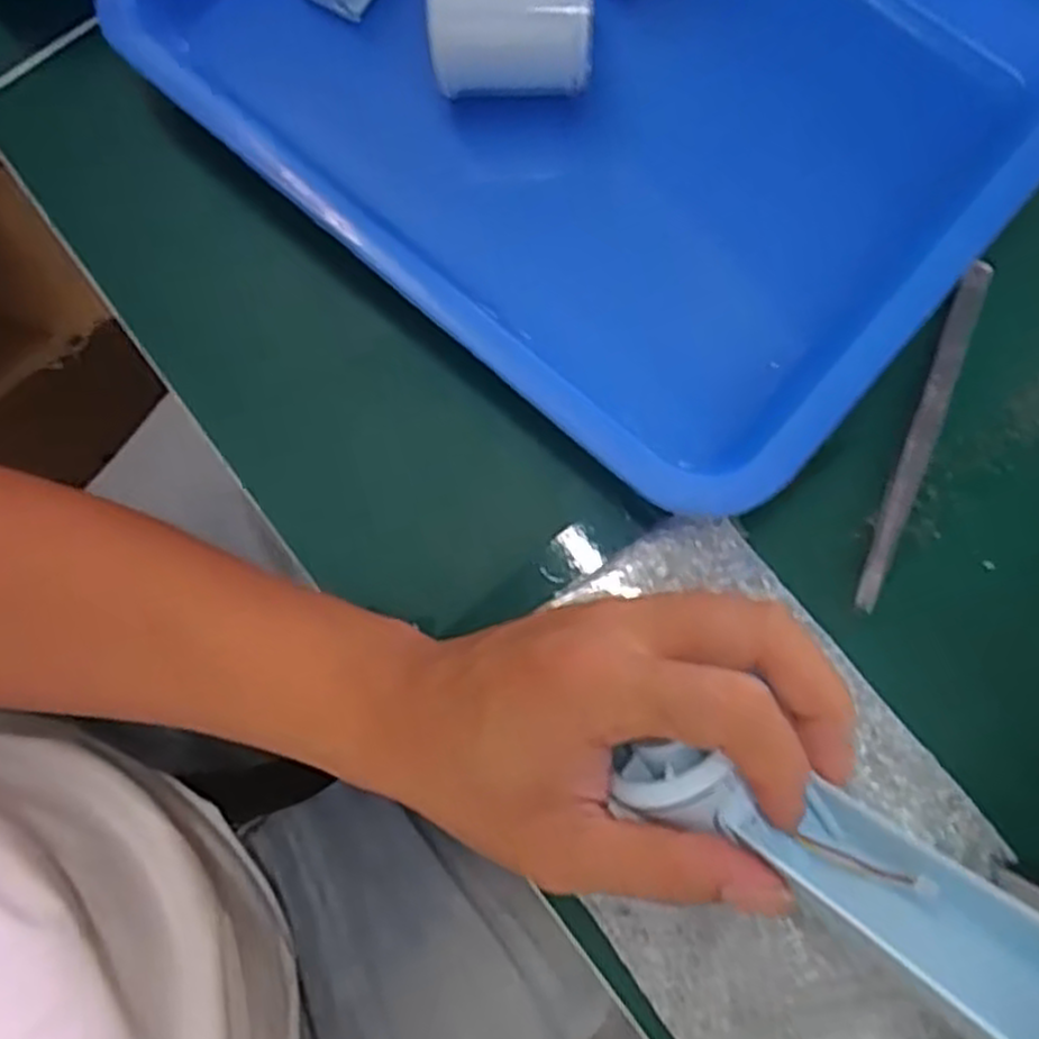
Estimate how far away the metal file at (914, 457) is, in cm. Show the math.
Endpoints: (983, 260), (861, 612)
Physical span ≈ 13.8 cm
Span in pixels = sqrt((983 - 861)^2 + (612 - 260)^2) = 373 px
Focal length ≈ 870 px
Distance from the camera = focal length * physical span / span in pixels = 870 * 13.8 / 373 = 32.2 cm
